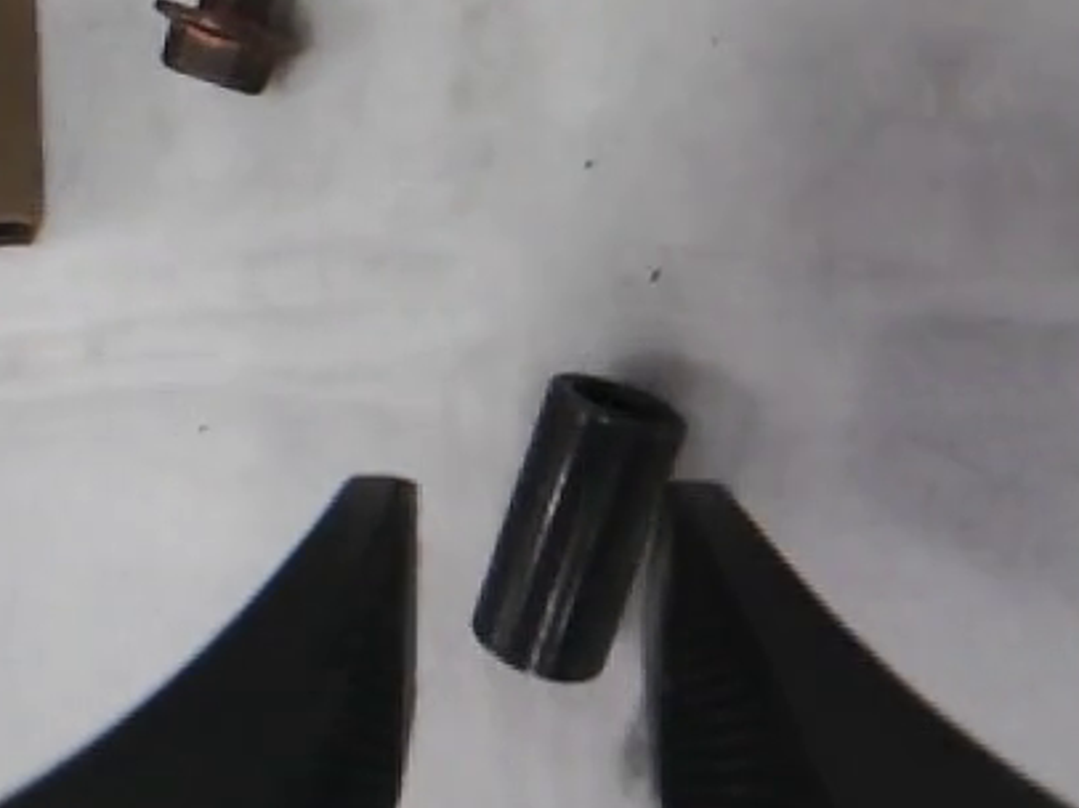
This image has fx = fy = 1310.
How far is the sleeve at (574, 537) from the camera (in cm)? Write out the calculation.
Real size ~ 3.6 cm
Edge pixels: (530, 671), (625, 386)
Apparent size = sqrt((625 - 530)**2 + (671 - 386)**2) = 300 px
Depth = focal length * real size / apparent size = 1310 * 3.6 / 300 = 15.7 cm
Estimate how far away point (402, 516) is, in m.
0.108
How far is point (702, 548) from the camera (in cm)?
10.2
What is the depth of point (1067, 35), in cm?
14.5
